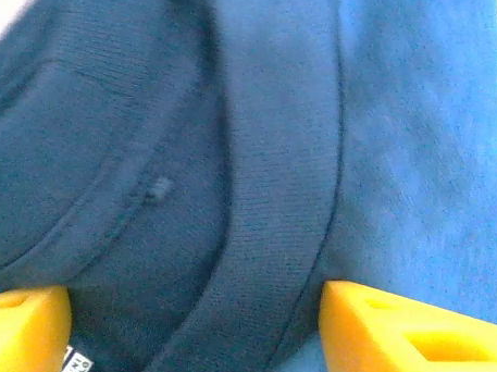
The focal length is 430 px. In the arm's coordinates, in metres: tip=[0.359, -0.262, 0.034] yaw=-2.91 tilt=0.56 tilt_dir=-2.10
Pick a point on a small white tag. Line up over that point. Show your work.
Small white tag: at (75, 368)
Where the gripper would land: (192, 305)
Error right in the image ≈ -0.024 m
Error up in the image ≈ -0.012 m
Image right, in the arm's axes = (cos(yaw), sin(yaw)) = (cos(-2.91), sin(-2.91)) = (-0.973, -0.230)
Image up, in the arm's axes = (-sin(yaw), cos(yaw)) = (0.230, -0.973)
Move = error right * image right + error up * image up = -0.024 * (-0.973, -0.230) + (-0.012) * (0.230, -0.973) = (0.021, 0.017) m
New position = tip + move = (0.359, -0.262) + (0.021, 0.017) = (0.380, -0.245) m
Length of the move = sqrt(0.021^2 + 0.017^2) = 0.027 m
Lined up before moving (within 0.02 m)? 0.027 >= 0.02, so no
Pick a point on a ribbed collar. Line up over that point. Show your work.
Ribbed collar: at (280, 156)
Where the gripper would land: (192, 305)
Error right in the image ≈ 0.014 m
Error up in the image ≈ 0.033 m
Image right, in the arm's axes = (cos(yaw), sin(yaw)) = (cos(-2.91), sin(-2.91)) = (-0.973, -0.230)
Image up, in the arm's axes = (-sin(yaw), cos(yaw)) = (0.230, -0.973)
Move = error right * image right + error up * image up = 0.014 * (-0.973, -0.230) + 0.033 * (0.230, -0.973) = (-0.006, -0.035) m
New position = tip + move = (0.359, -0.262) + (-0.006, -0.035) = (0.353, -0.297) m
Length of the move = sqrt((-0.006)^2 + (-0.035)^2) = 0.036 m
Lined up before moving (within 0.02 m)? 0.036 >= 0.02, so no
